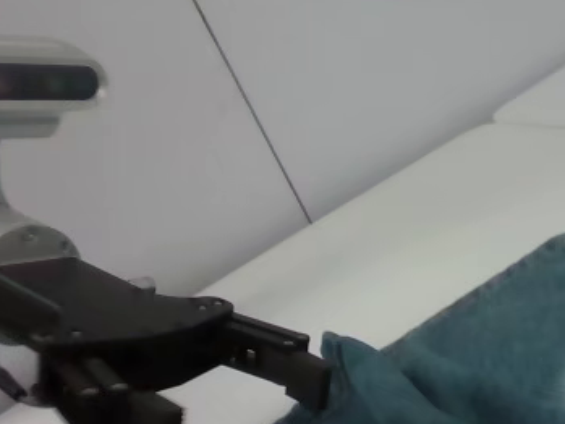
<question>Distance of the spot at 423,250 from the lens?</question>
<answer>72.1 centimetres from the camera.</answer>
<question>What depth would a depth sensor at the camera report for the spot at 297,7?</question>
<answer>87.1 centimetres or so.</answer>
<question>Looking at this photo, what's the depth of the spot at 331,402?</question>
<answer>That's 56.8 centimetres.</answer>
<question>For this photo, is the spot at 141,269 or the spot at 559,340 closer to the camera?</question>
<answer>Looks like the spot at 559,340.</answer>
